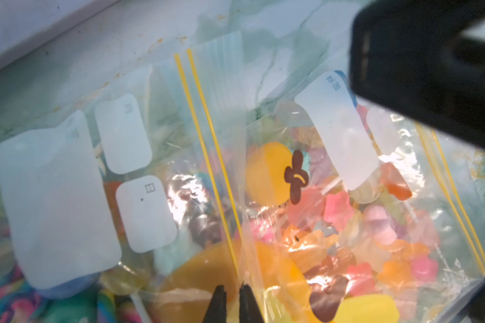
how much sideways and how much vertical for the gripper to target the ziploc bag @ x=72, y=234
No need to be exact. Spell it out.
six centimetres to the left; three centimetres up
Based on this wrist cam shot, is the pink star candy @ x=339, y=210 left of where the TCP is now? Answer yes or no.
no
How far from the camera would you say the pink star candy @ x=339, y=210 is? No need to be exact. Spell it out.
twelve centimetres
